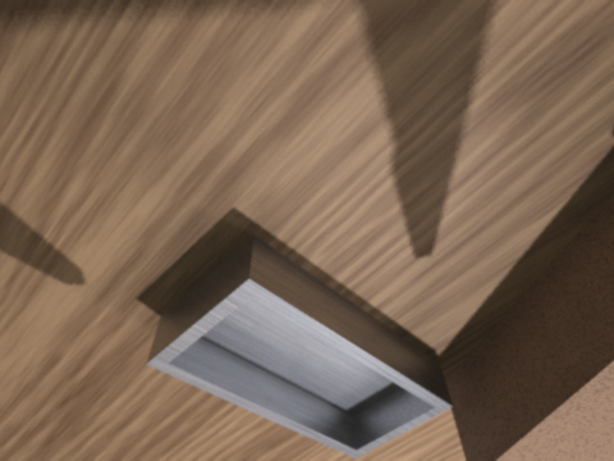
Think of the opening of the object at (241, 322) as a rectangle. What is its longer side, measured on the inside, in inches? approximately 3in
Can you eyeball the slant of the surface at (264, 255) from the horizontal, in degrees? approximately 90 degrees
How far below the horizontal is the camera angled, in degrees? approximately 52 degrees
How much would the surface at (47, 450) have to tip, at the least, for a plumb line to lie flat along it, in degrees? approximately 90 degrees
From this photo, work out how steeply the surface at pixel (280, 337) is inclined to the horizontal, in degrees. approximately 0 degrees
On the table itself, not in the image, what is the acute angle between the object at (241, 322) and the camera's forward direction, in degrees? approximately 45 degrees
